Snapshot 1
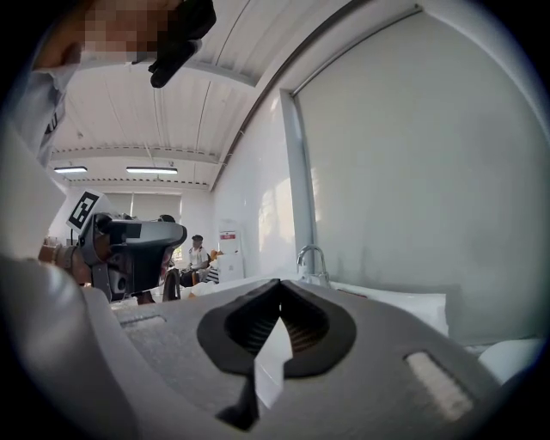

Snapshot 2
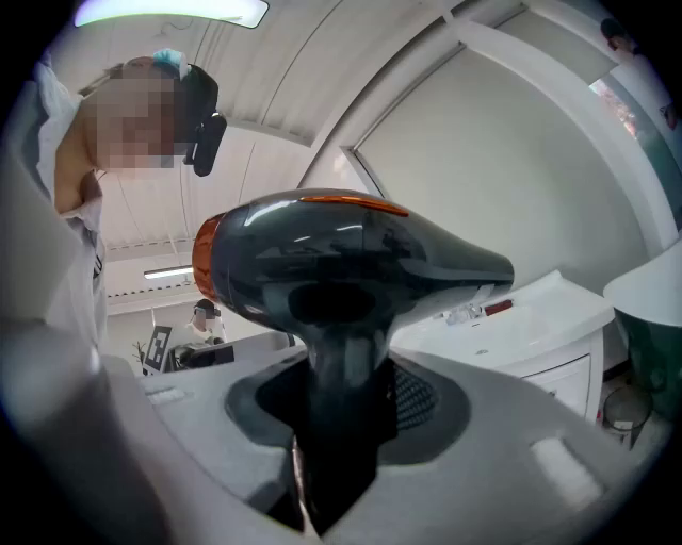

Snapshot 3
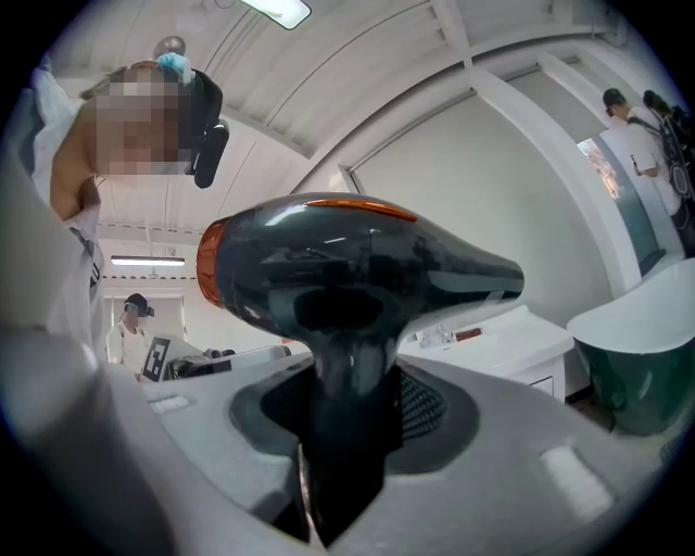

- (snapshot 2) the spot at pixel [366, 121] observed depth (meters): 1.2
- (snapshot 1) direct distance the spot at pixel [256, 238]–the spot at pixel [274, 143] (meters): 1.0
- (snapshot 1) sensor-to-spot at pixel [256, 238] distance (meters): 1.4
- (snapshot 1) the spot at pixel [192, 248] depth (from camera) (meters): 2.3
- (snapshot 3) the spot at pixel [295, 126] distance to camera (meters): 1.2
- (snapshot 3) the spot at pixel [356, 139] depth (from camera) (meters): 1.4
